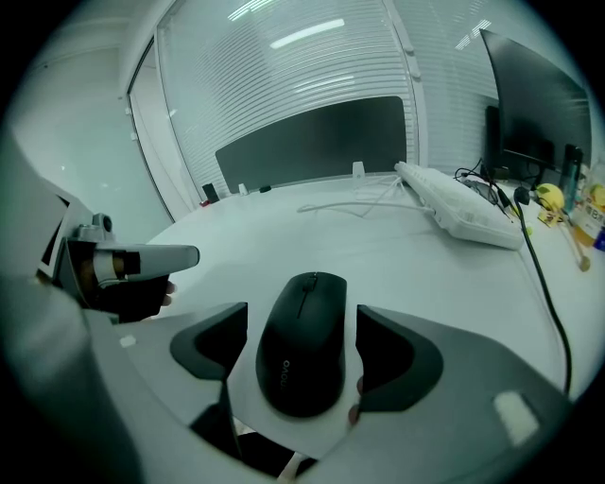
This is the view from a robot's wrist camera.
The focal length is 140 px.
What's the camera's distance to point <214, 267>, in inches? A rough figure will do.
Approximately 8 inches.
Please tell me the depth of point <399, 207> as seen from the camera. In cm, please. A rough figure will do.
Approximately 23 centimetres.
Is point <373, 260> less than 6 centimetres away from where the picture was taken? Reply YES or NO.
NO.
